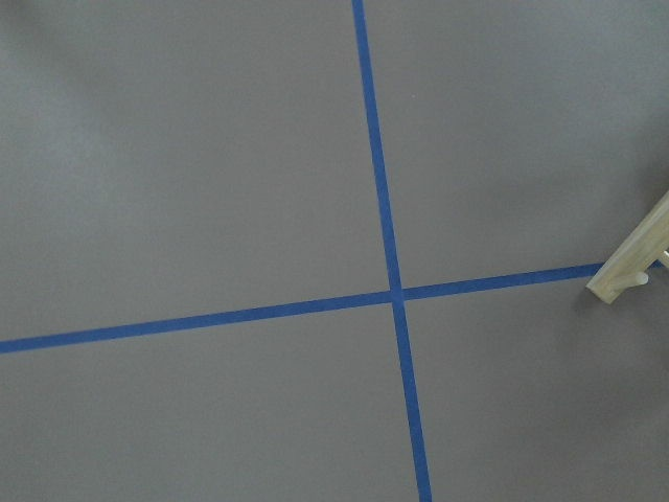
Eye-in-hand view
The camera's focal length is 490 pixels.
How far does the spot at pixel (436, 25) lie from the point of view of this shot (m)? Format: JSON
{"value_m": 0.444}
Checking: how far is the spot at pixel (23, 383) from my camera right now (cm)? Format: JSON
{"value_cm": 40.4}
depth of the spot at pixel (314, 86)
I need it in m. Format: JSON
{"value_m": 0.438}
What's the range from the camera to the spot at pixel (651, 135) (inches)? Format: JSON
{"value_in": 16.6}
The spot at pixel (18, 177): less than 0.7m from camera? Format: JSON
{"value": true}
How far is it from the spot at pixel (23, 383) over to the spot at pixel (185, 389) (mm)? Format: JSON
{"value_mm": 137}
